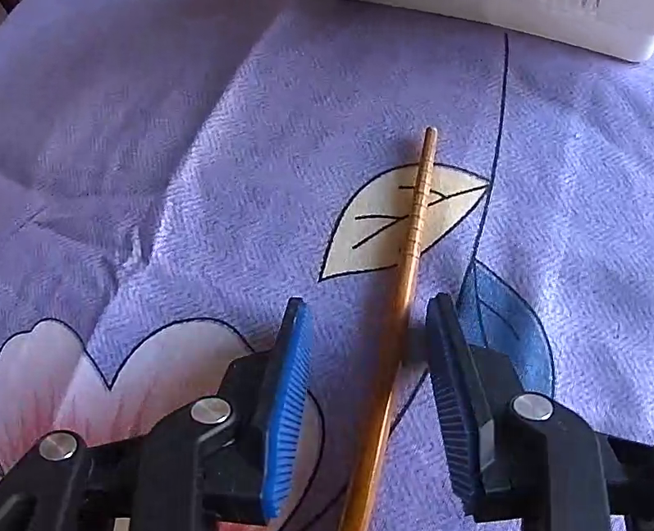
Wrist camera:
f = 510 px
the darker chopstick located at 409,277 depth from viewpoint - 5.2 inches.
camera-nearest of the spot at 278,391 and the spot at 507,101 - The spot at 278,391.
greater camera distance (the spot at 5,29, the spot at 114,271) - The spot at 5,29.
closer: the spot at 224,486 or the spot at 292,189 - The spot at 224,486.
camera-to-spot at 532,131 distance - 5.7 inches.
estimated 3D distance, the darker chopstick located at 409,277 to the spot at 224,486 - 3.0 inches.
